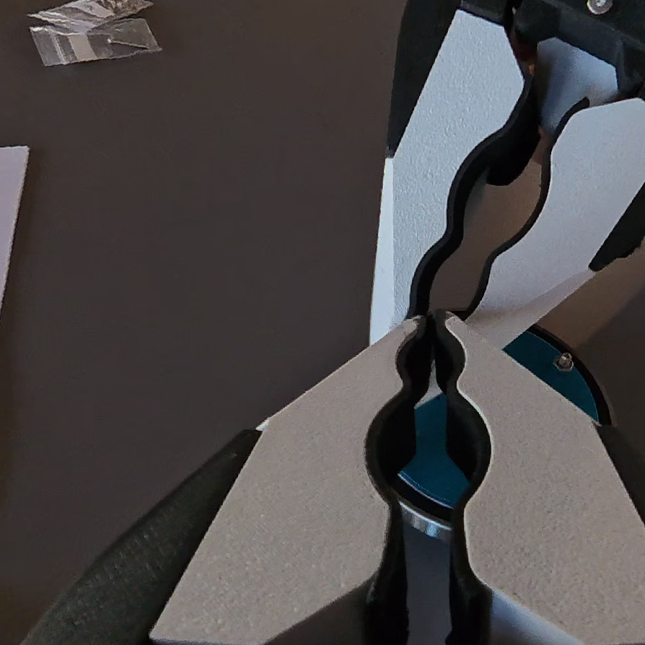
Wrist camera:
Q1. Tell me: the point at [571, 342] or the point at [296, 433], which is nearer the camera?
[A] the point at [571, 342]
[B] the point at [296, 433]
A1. B

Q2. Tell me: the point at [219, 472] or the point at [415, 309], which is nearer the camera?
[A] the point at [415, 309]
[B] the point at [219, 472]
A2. B

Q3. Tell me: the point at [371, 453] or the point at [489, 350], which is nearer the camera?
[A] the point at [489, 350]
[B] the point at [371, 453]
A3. B

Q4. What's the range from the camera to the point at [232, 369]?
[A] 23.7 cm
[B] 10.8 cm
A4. A

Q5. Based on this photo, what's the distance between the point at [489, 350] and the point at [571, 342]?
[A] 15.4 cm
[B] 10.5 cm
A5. A

